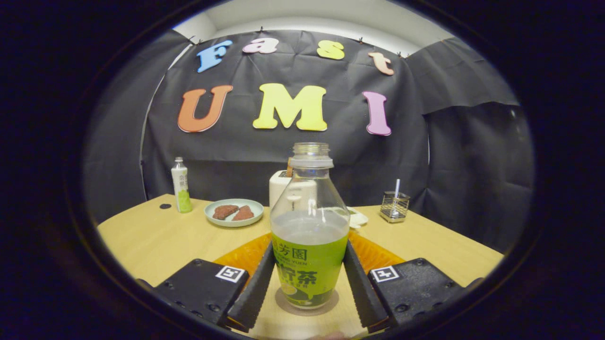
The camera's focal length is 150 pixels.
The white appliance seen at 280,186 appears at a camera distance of 33 cm.
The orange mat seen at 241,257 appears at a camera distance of 9 cm.
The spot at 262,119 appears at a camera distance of 62 cm.
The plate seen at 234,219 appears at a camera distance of 38 cm.
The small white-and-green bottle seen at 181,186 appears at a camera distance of 36 cm.
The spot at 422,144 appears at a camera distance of 73 cm.
